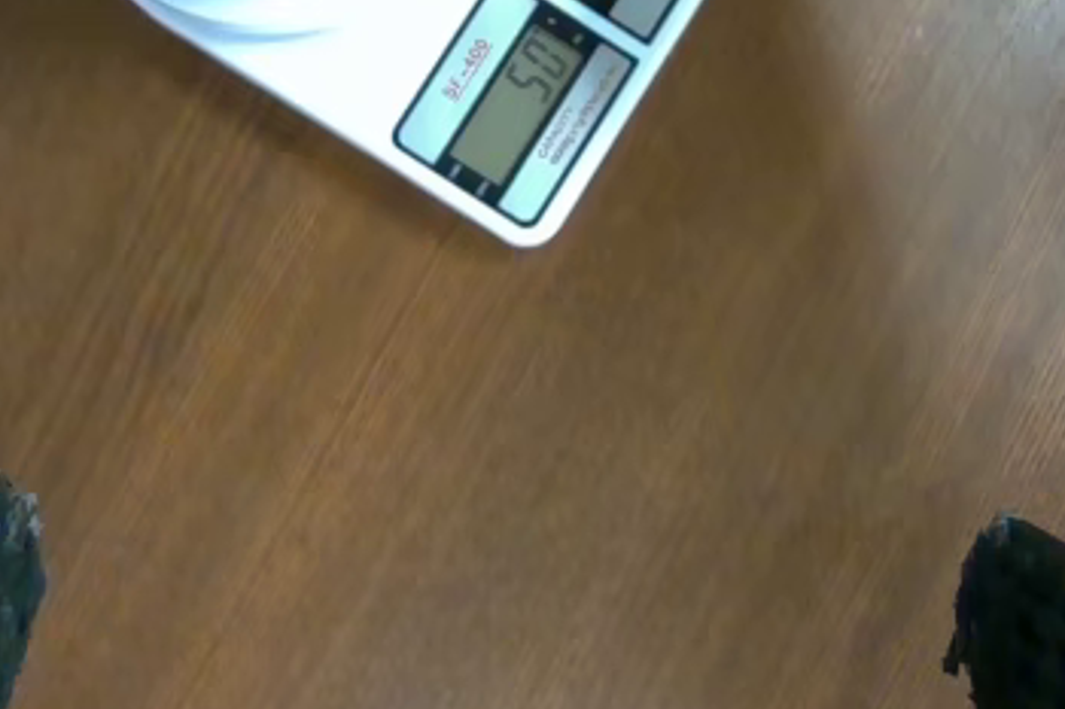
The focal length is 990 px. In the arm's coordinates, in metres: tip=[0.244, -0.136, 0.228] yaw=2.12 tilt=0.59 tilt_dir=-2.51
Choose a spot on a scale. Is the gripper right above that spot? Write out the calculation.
Scale: at (470, 31)
Spot straight below the gripper: (550, 411)
Offset right in the picture ≈ -0.028 m
Offset up in the picture ≈ 0.124 m
Picture right, in the arm's axes = (cos(yaw), sin(yaw)) = (cos(2.12), sin(2.12)) = (-0.522, 0.853)
Picture up, in the arm's axes = (-sin(yaw), cos(yaw)) = (-0.853, -0.522)
Move = offset right × picture right + offset up × picture up = -0.028 × (-0.522, 0.853) + 0.124 × (-0.853, -0.522) = (-0.091, -0.089) m
Target = tip + move = (0.244, -0.136) + (-0.091, -0.089) = (0.153, -0.225) m
Distance to move = √((-0.091)² + (-0.089)²) = 0.127 m
Lined up (within 0.02 m)? 0.127 ≥ 0.02, so no
